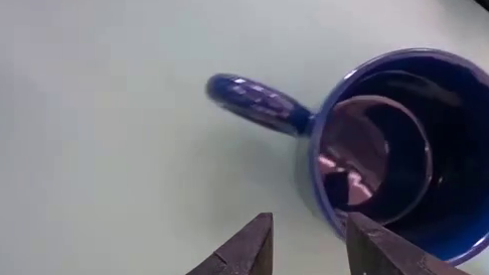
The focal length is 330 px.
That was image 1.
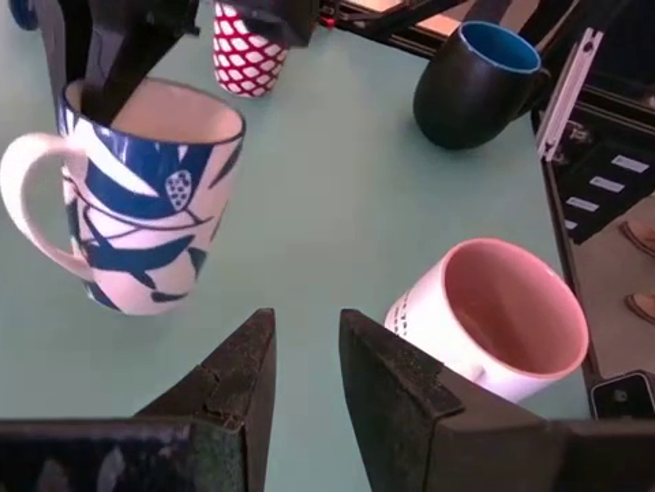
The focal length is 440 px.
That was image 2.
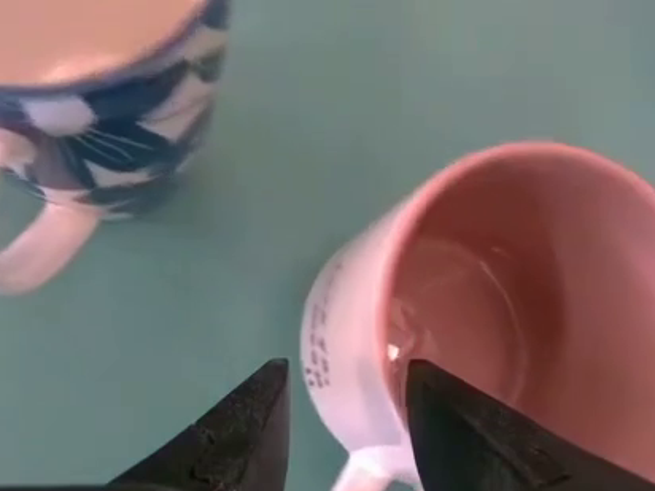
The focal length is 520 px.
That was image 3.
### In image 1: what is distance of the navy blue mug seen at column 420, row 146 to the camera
Measured from the camera, the navy blue mug seen at column 420, row 146 is 0.210 m away.

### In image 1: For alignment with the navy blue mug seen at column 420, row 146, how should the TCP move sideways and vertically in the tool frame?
The in-plane displacement between the gripper axis and the navy blue mug seen at column 420, row 146 amounts to 0.075 m to the right and 0.001 m up.

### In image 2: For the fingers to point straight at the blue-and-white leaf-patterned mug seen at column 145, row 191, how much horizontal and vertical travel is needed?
For the TCP to aim directly at the blue-and-white leaf-patterned mug seen at column 145, row 191, the required in-plane correction is 0.061 m to the left and 0.016 m up.

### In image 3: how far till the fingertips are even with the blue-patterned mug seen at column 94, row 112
The remaining forward travel before the fingers are even with the blue-patterned mug seen at column 94, row 112 is 0.007 m.

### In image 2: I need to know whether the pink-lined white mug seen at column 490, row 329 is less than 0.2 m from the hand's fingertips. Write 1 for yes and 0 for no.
0

